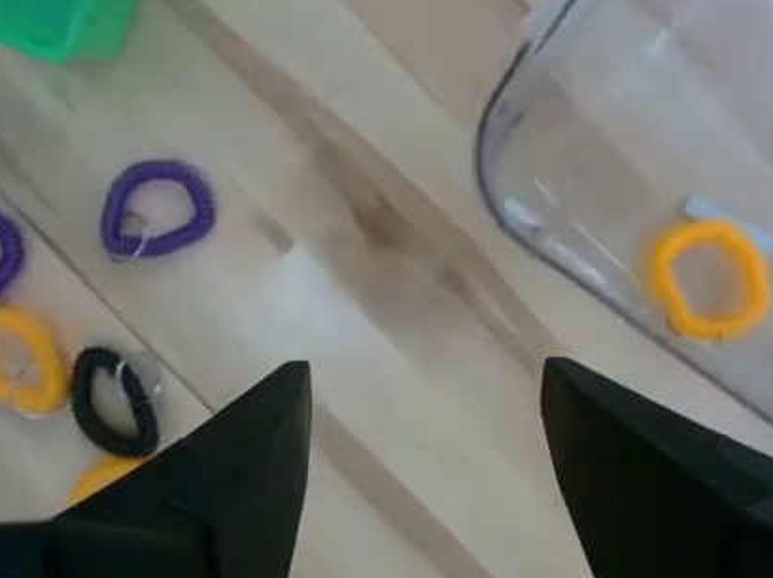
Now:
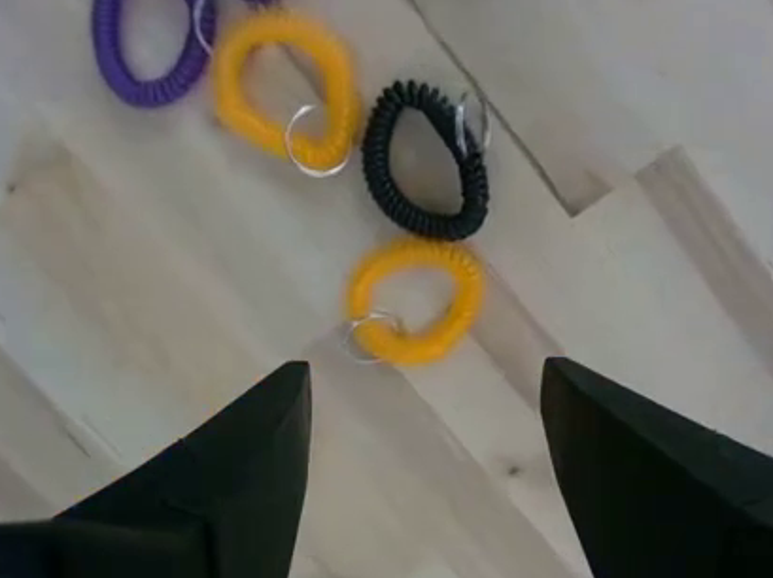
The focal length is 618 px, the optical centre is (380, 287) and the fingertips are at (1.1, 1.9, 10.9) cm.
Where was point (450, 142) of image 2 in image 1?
[126, 390]
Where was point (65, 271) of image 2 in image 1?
out of view
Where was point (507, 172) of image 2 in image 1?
[177, 406]
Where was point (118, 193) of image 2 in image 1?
out of view
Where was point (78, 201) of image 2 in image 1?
out of view
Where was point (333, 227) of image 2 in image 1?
[57, 452]
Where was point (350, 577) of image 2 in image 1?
out of view
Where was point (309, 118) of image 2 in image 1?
[27, 378]
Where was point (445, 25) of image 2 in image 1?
[118, 308]
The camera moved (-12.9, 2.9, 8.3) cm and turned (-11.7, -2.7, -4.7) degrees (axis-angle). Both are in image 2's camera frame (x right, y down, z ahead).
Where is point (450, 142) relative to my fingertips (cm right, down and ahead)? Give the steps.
In image 1: (126, 390)
Lens distortion: small
Without the rotation = (126, 390) rotated by (11.7, 2.7, 4.7) degrees = (159, 243)
Disparity in x = 159 - 450 = -291 px
Pixels from centre = 159 - 380 = -221 px
Depth = (focal length × move right - pixels from centre × move ahead) / disparity = (618 × (-12.9) - (-221) × 8.3) / (-291) = (-7972.2 - (-1834.3)) / (-291) = -6137.9 / (-291) = 21.1 cm
Right of the camera = (x - centre x) × depth / focal length = (450 - 380) × 21.1 / 618 = 2.4 cm
Down from the camera = (y - centre y) × depth / focal length = (142 - 287) × 21.1 / 618 = -5.0 cm
Offset = (right, down, depth) - fingertips = (2.4, -5.0, 21.1) - (1.1, 1.9, 10.9) = (1.3, -6.9, 10.2) cm
Would the fingertips close on that exact spot? no
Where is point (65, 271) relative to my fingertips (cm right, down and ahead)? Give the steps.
In image 1: out of view, so can't triangulate
Depth ≈ 25.1 cm
Right of the camera = (x - centre x) × depth / focal length = (65 - 380) × 25.1 / 618 = -12.8 cm
Down from the camera = (y - centre y) × depth / focal length = (271 - 287) × 25.1 / 618 = -0.6 cm
Offset = (right, down, depth) - fingertips = (-12.8, -0.6, 25.1) - (1.1, 1.9, 10.9) = (-13.9, -2.5, 14.2) cm
Would the fingertips close on that exact spot? no
